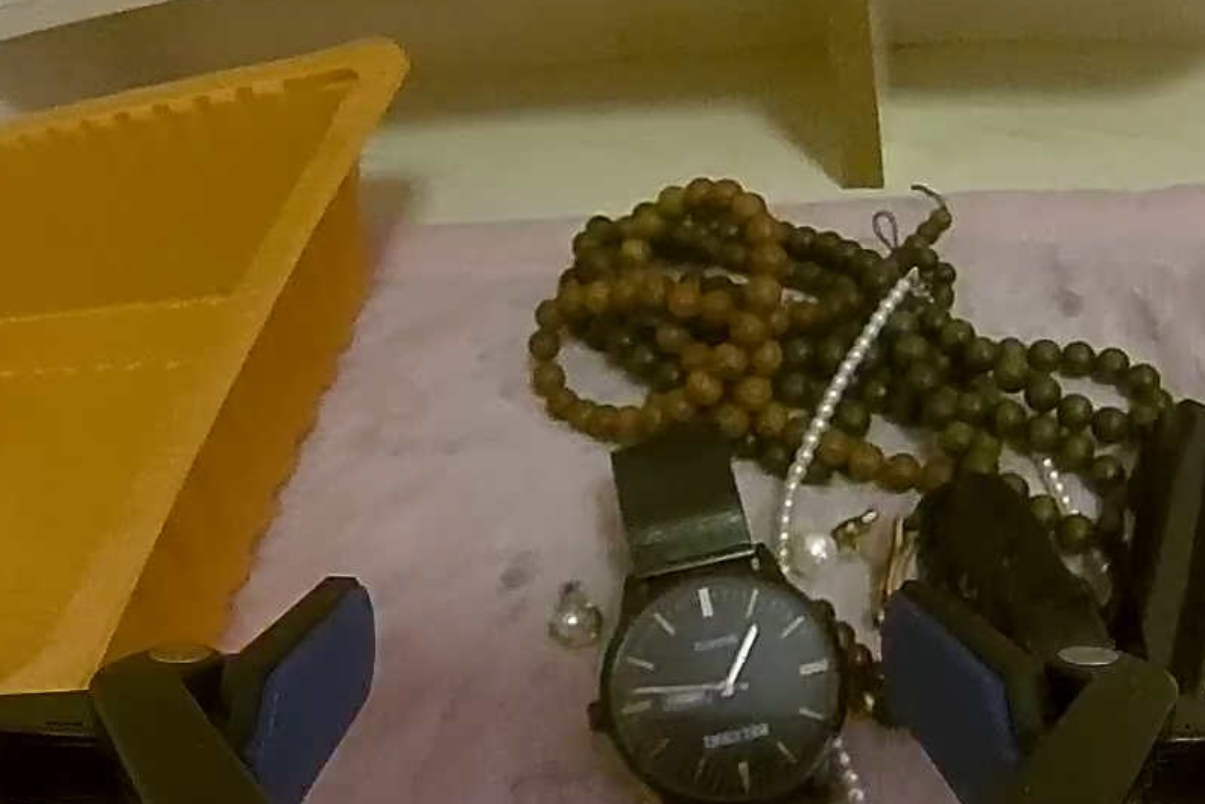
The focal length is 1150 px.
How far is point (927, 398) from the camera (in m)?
0.236
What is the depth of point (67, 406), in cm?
31.7
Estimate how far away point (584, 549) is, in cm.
24.0
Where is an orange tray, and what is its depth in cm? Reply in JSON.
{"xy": [0, 405], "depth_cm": 32.7}
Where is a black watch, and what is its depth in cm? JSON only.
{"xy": [717, 693], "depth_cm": 18.9}
